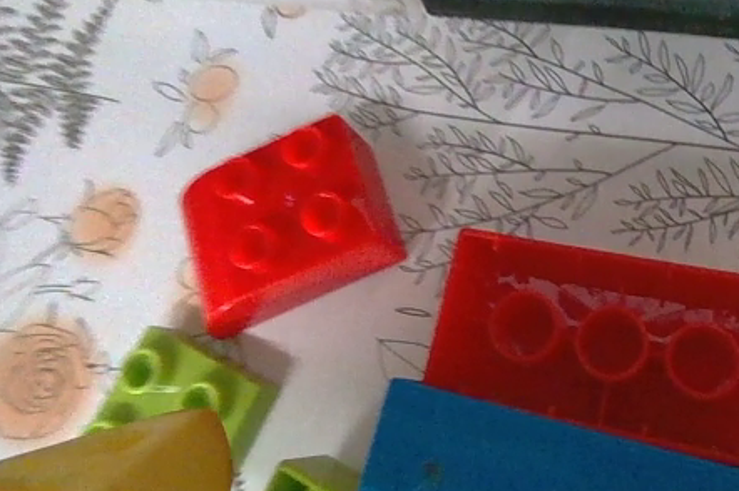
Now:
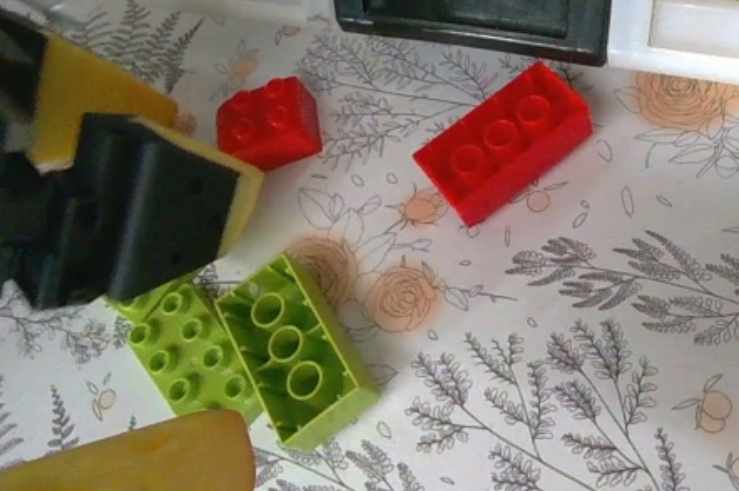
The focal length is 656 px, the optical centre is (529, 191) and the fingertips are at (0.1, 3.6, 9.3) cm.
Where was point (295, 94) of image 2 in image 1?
[348, 160]
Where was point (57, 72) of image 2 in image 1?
out of view
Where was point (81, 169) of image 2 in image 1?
out of view
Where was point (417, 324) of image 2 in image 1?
out of view
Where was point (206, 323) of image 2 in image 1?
out of view
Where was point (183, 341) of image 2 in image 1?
out of view
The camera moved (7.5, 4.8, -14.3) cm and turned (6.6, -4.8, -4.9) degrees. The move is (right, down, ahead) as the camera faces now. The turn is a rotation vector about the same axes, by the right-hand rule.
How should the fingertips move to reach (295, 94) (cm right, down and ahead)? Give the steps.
In image 1: (348, 160)
Lens distortion: small
Without the rotation = (348, 160) rotated by (-6.6, 4.8, 4.9) degrees = (406, 223)
Disparity in y = 223 − 94 = 129 px
Pixels from centre = 223 − 191 = 32 px
Depth = (focal length × move down − pixels from centre × move ahead) / disparity = (656 × 4.8 − 32 × (-14.3)) / 129 = (3148.8 − (-457.6)) / 129 = 3606.4 / 129 = 28.0 cm
Right of the camera = (x − centre x) × depth / focal length = (295 − 529) × 28.0 / 656 = -10.0 cm
Down from the camera = (y − centre y) × depth / focal length = (94 − 191) × 28.0 / 656 = -4.1 cm
Offset = (right, down, depth) − fingertips = (-10.0, -4.1, 28.0) − (0.1, 3.6, 9.3) = (-10.1, -7.7, 18.7) cm
Between the fingers? no
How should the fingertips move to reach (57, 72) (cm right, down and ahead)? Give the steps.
In image 1: out of view, so can't triangulate
Depth ≈ 25.9 cm
Right of the camera ≈ -19.0 cm
Down from the camera ≈ -4.8 cm
Offset = (right, down, depth) − fingertips = (-19.0, -4.8, 25.9) − (0.1, 3.6, 9.3) = (-19.1, -8.4, 16.6) cm
Between the fingers? no
